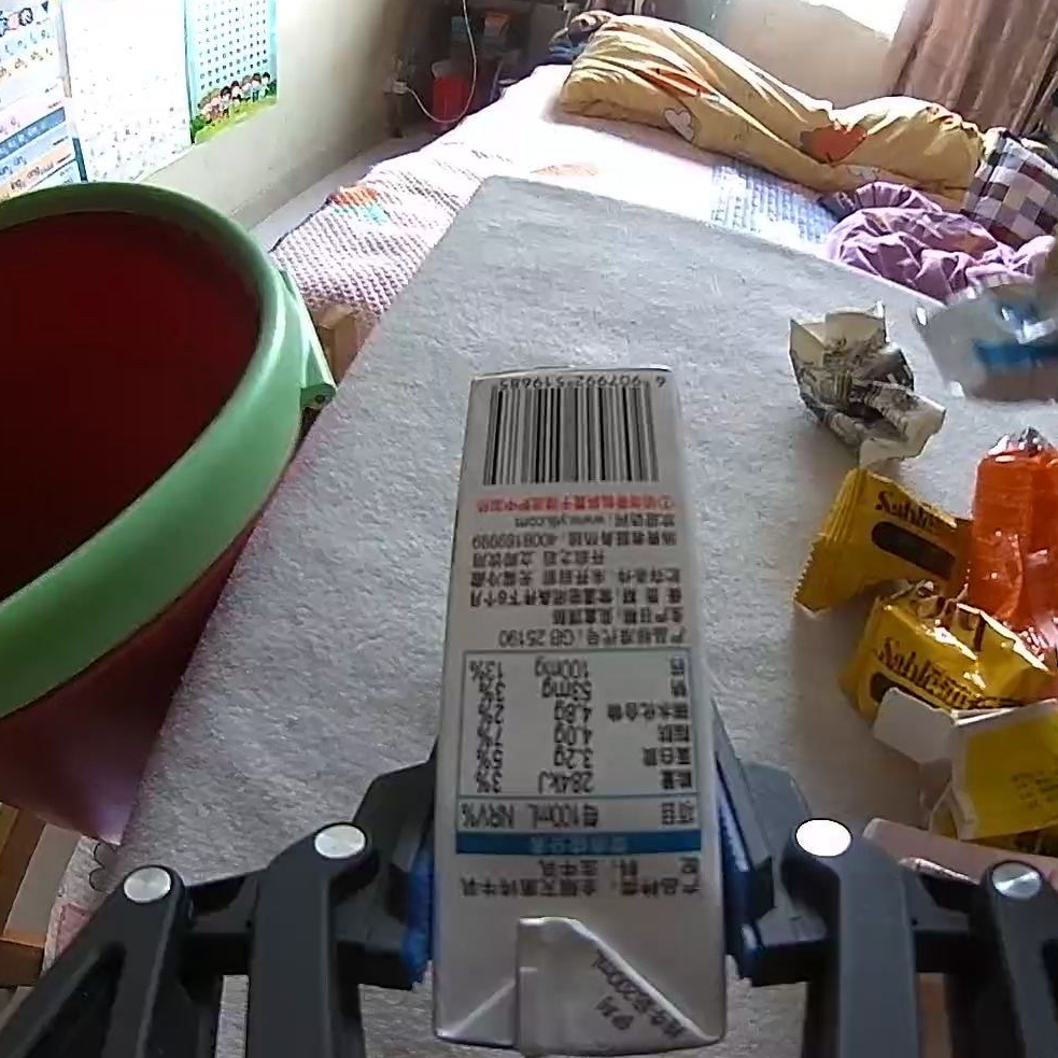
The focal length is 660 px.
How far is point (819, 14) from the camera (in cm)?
184.2
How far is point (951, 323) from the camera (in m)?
0.108
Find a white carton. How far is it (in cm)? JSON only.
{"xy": [574, 803], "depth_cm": 7.4}
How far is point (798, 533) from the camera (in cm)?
21.4
